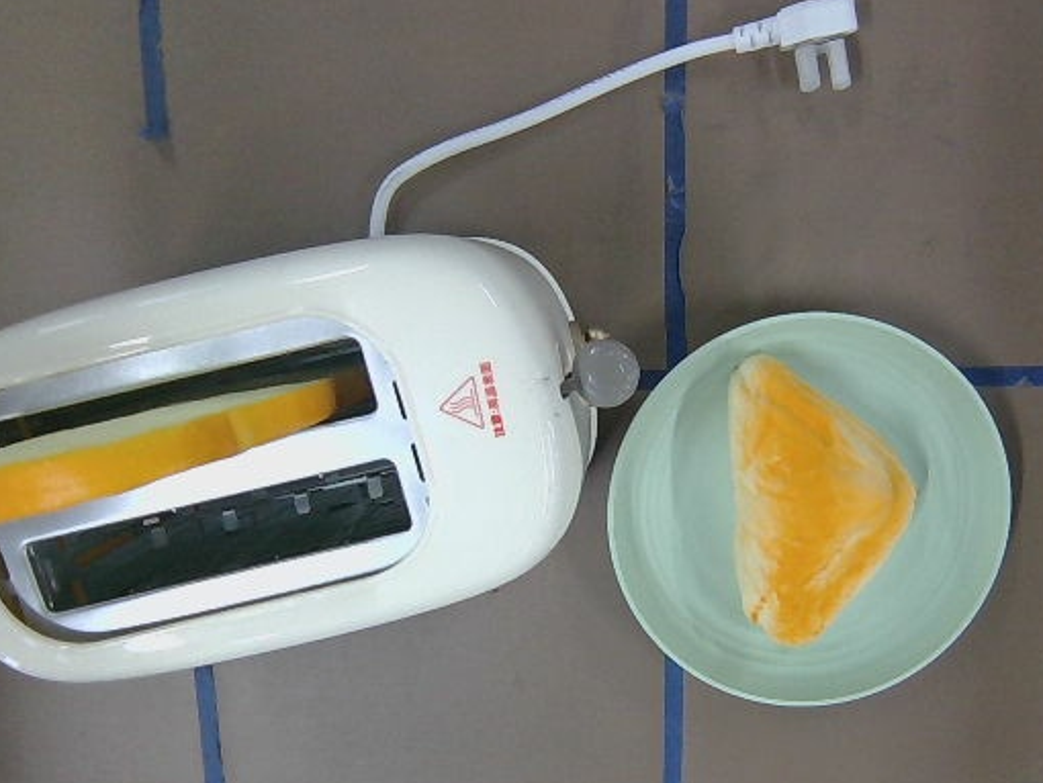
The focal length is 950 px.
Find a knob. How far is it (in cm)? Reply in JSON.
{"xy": [608, 379], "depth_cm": 33.5}
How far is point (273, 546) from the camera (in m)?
0.348
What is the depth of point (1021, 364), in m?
0.480
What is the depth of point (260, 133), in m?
0.444
